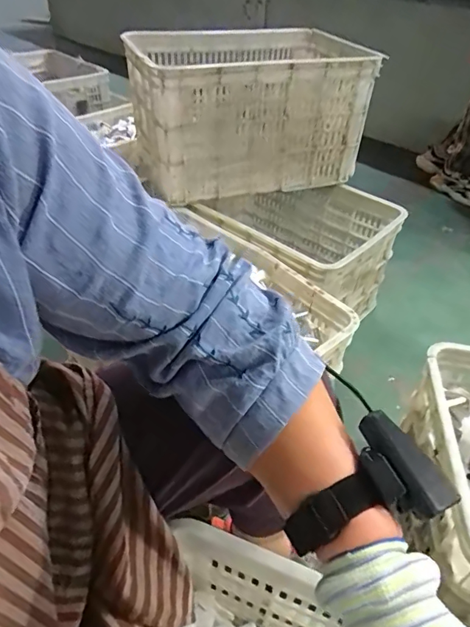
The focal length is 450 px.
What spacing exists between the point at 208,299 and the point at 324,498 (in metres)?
0.151

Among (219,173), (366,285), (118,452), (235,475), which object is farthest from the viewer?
(366,285)

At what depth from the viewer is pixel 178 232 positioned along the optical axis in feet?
1.026

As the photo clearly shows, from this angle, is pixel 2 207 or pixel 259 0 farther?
pixel 259 0

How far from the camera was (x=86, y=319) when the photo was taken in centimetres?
29.6

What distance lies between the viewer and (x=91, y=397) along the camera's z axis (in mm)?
417

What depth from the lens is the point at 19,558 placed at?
1.100ft

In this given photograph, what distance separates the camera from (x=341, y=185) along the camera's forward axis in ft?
3.748

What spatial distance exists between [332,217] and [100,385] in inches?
36.43

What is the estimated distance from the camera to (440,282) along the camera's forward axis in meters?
1.320

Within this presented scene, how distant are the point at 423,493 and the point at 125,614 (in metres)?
0.305

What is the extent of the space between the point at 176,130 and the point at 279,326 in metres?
0.723

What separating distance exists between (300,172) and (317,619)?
89.7cm

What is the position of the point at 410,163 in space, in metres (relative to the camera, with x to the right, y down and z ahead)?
(0.757, -0.649, 1.934)

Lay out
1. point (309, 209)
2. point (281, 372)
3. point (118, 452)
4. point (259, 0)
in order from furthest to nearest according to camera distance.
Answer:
point (259, 0) > point (309, 209) > point (118, 452) > point (281, 372)

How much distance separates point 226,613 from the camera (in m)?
0.592

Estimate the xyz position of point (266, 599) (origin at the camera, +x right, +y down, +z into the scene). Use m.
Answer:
(0.037, 0.336, 0.525)

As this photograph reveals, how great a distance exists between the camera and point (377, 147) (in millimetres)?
2098

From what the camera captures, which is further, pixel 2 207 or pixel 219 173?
pixel 219 173

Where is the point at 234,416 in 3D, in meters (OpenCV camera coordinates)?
(0.000, 0.071, 0.310)

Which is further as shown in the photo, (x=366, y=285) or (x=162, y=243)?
(x=366, y=285)

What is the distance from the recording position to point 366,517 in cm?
26.7

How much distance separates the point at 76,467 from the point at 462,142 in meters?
1.711
